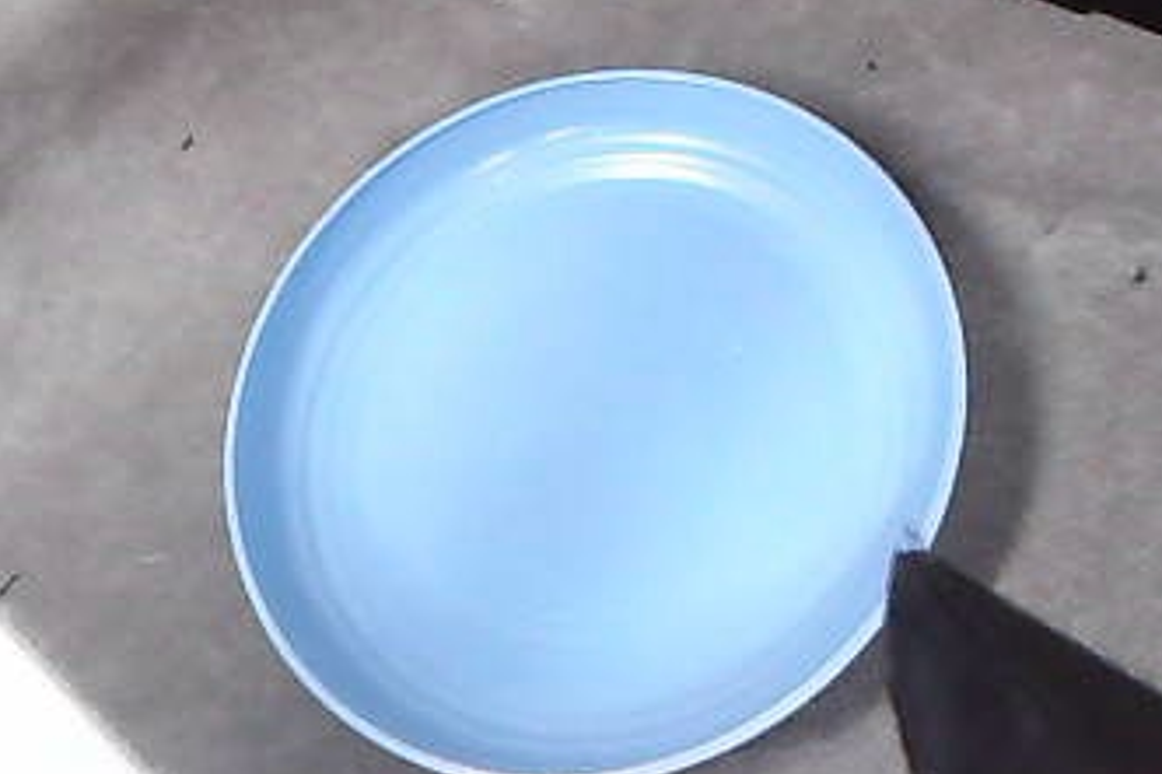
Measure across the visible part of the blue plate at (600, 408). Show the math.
Real size ≈ 19.6 cm
Edges: (399, 751), (787, 105)
Apparent size = √((787 − 399)² + (751 − 105)²) = 754 px
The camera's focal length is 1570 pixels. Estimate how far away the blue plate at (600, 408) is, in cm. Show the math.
Distance = focal length × real size ÷ apparent size = 1570 × 19.6 ÷ 754 = 40.8 cm
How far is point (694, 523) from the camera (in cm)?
40.0
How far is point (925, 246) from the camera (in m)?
0.39
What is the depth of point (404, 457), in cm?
44.3
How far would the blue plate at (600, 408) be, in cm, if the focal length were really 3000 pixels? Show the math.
Distance = focal length × real size ÷ apparent size = 3000 × 19.6 ÷ 754 = 78.0 cm
